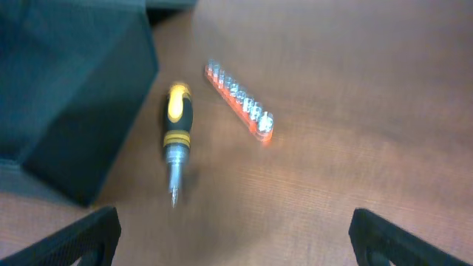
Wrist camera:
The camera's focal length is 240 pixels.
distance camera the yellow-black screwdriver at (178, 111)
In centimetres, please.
22.8cm
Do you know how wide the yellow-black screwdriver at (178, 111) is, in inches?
0.9in
